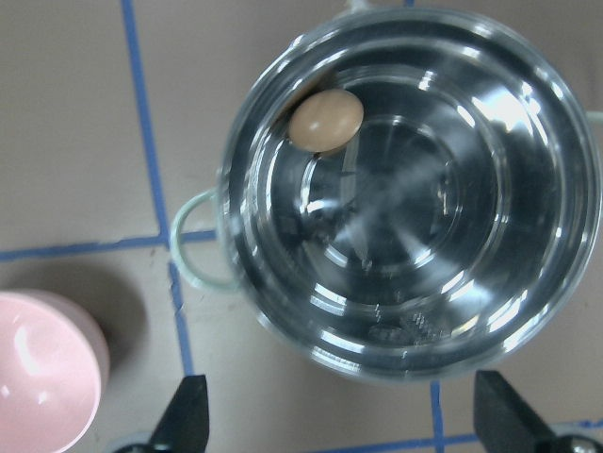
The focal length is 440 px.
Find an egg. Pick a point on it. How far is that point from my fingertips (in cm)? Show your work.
Where the fingertips would meet: at (337, 385), depth ≈ 16.0 cm
Egg: at (325, 122), depth ≈ 32.1 cm
Ahead = object depth − fingertip depth = 32.1 − 16.0 = 16.1 cm
Right of the fingertips ≈ 0.3 cm
Down from the fingertips ≈ -13.5 cm
Total distance = √(ahead² + right² + down²) = √(16.1² + 0.3² + (-13.5)²) = 21.0 cm
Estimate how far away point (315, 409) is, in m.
0.431
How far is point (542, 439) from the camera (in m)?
0.110
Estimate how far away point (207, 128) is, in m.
0.391
